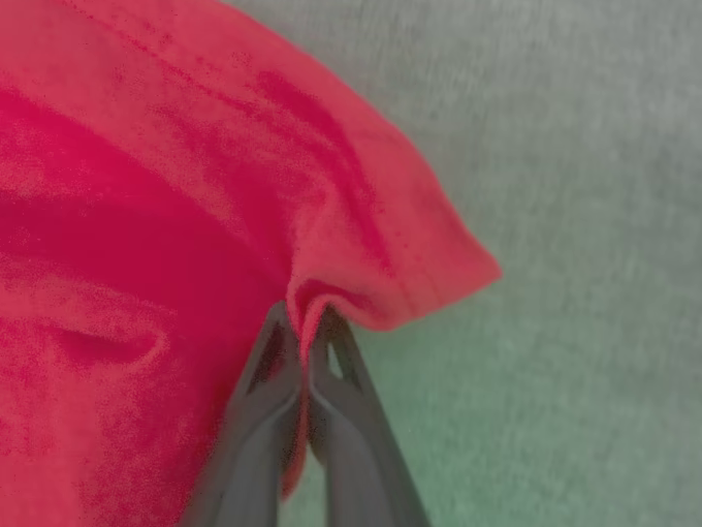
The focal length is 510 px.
[request] Given 30 cm, is the spot at pixel [554, 233] nearer the camera than that? Answer yes or no.
[reply] Yes
[request] Tell me how far it is between the spot at pixel [527, 292] and the spot at pixel [569, 68]. Measure in centimetres.
[reply] 6.3 cm
[request] How far away from the viewer does the spot at pixel [569, 68] sit? Measure in centimetres.
[reply] 14.3 cm
[request] Work out how far the spot at pixel [527, 292] is from the camera's viewpoint. Measure in centimetres.
[reply] 14.6 cm
[request] i need the depth for the spot at pixel [638, 372]
Measure in centimetres.
[reply] 15.0 cm
[request] Camera distance of the spot at pixel [700, 303]? Measure in centimetres.
[reply] 15.0 cm
